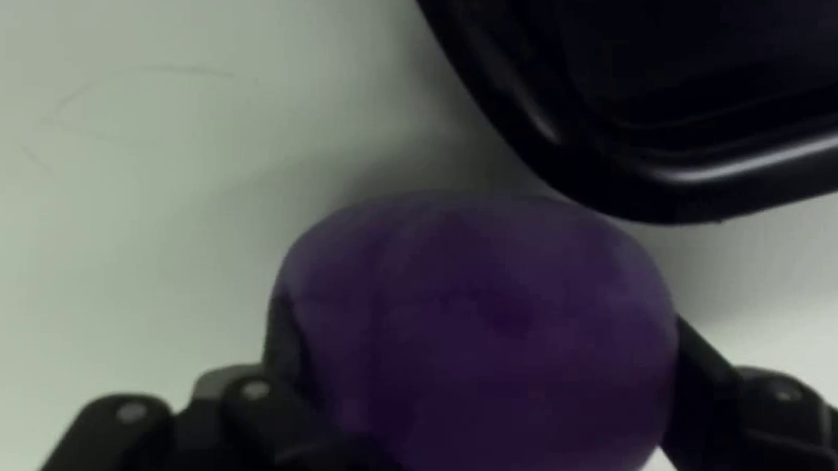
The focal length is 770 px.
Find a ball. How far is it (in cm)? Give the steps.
Location: (479, 313)
Opposite edges: (309, 352), (677, 352)
Size in pixels = 677 − 309 = 368 px
Actual size ≈ 6.3 cm
Depth = focal length × actual size ÷ size in pixels = 770 × 6.3 ÷ 368 = 13.2 cm
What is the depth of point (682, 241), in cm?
17.6
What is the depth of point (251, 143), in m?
0.192
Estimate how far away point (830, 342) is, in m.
0.173
